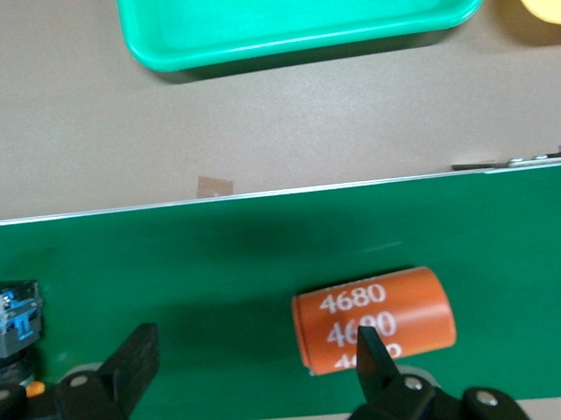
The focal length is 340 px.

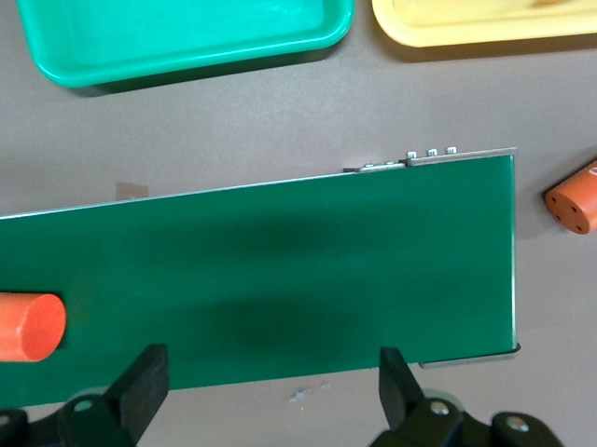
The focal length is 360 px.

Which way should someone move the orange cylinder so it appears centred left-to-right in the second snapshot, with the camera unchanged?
right
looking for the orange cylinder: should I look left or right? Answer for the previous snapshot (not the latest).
right
